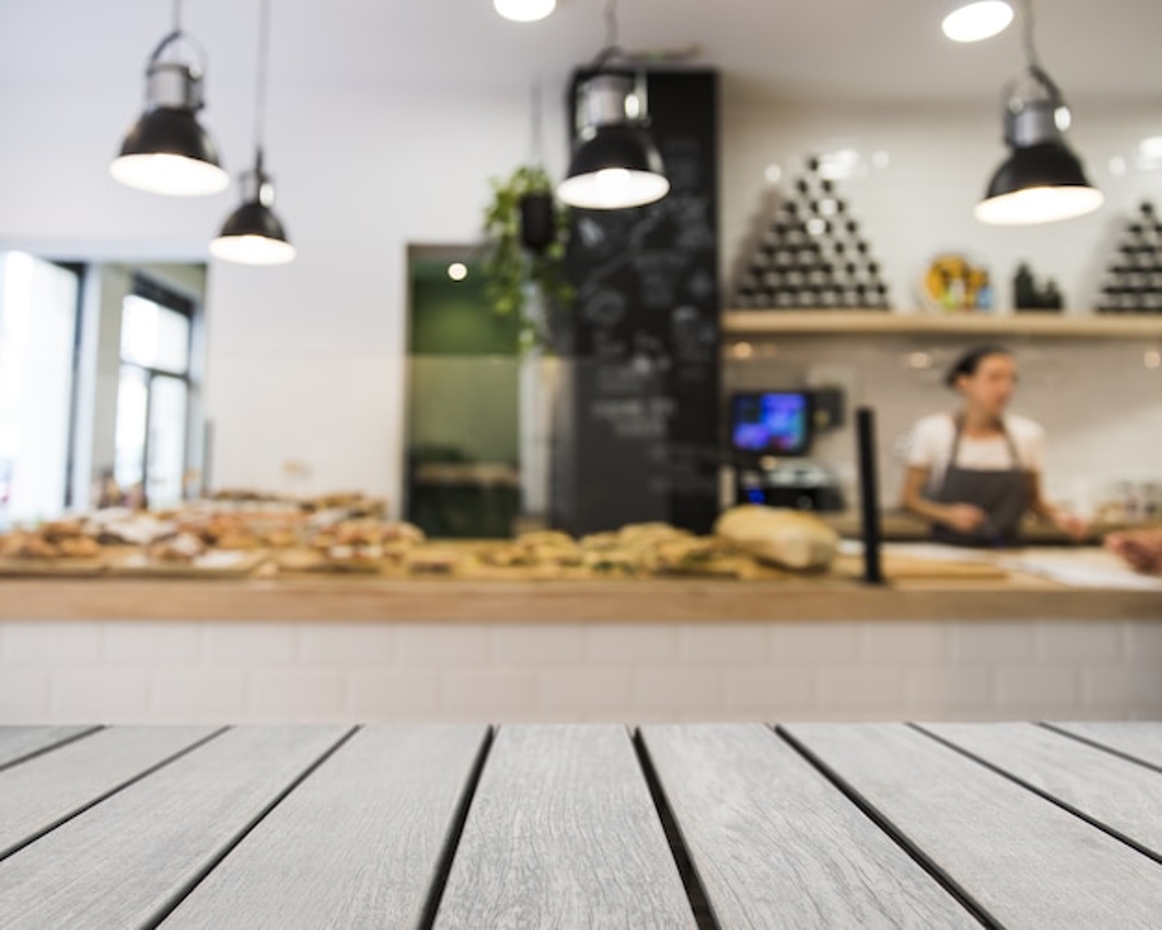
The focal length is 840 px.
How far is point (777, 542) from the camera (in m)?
2.242
